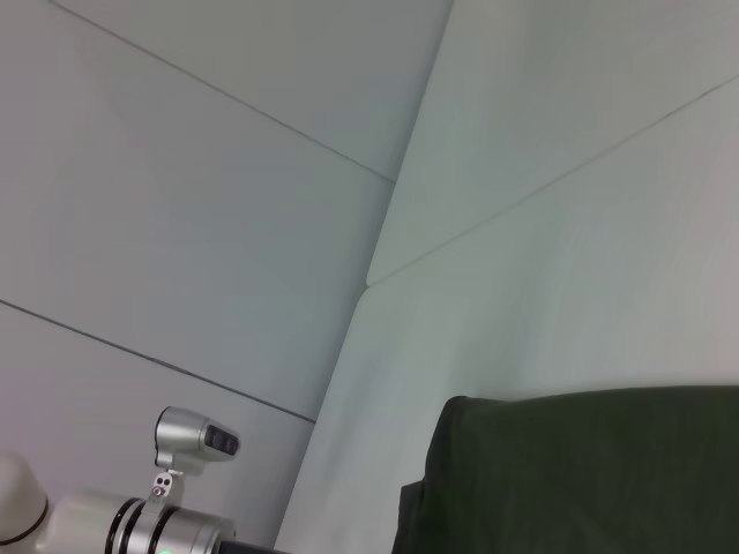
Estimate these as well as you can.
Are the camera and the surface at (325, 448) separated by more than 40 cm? Yes
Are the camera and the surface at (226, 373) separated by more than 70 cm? Yes
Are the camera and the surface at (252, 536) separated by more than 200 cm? No
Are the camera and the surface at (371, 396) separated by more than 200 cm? No
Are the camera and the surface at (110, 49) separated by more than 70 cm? Yes
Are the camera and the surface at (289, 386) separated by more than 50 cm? Yes
